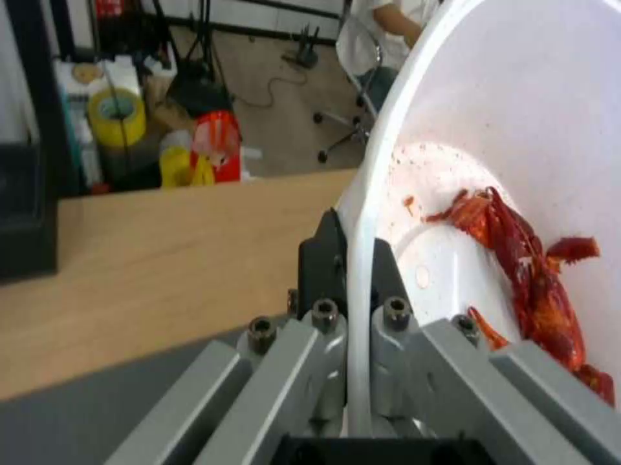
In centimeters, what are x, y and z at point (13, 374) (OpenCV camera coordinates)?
(-37.1, 13.2, 38.8)

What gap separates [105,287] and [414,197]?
479 mm

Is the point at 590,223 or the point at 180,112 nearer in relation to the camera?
the point at 590,223

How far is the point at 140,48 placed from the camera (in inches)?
70.99

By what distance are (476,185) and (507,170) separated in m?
0.02

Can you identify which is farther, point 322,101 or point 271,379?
point 322,101

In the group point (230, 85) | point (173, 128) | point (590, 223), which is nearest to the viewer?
point (590, 223)

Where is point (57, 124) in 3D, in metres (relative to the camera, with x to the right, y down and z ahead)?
(-0.472, -0.151, 0.580)

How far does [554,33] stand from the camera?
165 mm

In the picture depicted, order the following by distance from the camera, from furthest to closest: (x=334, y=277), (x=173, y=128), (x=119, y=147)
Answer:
(x=173, y=128) → (x=119, y=147) → (x=334, y=277)

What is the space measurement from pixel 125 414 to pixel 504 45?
0.48 meters

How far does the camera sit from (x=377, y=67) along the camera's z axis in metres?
1.83

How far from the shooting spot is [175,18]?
2.52 metres

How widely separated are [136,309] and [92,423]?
0.422 ft

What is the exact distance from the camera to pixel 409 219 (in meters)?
0.20

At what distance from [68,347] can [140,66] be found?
1.61 metres

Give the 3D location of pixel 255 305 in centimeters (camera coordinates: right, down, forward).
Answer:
(-9.6, 9.3, 54.8)

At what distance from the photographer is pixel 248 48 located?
2.74 metres

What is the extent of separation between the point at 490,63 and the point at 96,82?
0.99 metres

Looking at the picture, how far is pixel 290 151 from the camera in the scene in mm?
2175

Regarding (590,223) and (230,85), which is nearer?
(590,223)

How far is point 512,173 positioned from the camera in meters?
0.21

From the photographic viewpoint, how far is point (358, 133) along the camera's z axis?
246.5 cm
